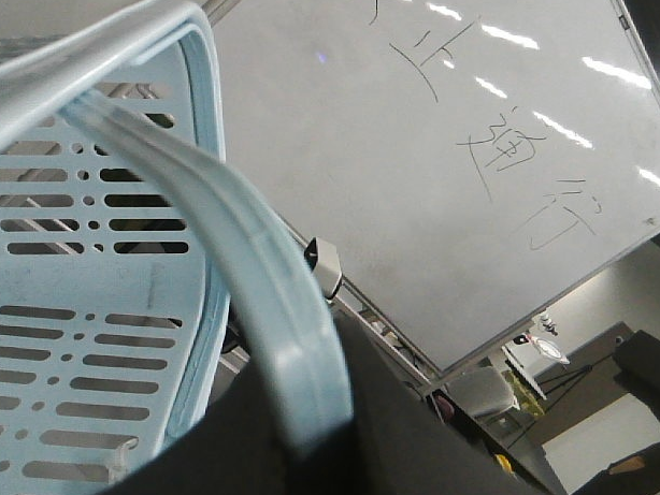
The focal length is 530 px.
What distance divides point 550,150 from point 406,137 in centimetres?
34.2

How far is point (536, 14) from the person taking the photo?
3.544 ft

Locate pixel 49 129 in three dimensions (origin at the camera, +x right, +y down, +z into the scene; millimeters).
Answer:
(-157, -66, 291)

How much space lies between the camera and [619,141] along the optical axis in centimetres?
124.1

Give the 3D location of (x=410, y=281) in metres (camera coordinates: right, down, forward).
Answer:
(0.209, 0.089, 1.397)

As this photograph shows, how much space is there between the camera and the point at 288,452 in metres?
0.071

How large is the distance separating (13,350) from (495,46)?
42.00 inches

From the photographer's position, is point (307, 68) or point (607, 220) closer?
point (307, 68)

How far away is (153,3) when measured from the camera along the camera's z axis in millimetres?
191

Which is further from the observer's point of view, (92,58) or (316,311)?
(92,58)

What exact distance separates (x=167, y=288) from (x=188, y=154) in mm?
237

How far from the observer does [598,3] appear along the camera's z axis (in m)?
1.079

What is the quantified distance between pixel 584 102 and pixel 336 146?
1.827ft

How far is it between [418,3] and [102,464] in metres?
1.035

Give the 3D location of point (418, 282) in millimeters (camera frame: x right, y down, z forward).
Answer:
(232, 92, 1401)

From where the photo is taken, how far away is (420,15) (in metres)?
1.062

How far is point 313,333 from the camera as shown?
0.081 m

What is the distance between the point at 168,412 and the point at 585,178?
49.25 inches

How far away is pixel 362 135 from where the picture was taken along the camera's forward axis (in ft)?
3.869

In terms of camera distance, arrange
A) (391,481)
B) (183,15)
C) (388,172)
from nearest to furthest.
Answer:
(391,481), (183,15), (388,172)

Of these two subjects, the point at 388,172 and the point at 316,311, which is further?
the point at 388,172

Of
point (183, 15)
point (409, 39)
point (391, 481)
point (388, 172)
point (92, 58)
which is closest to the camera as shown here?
point (391, 481)

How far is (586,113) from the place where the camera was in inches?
47.24
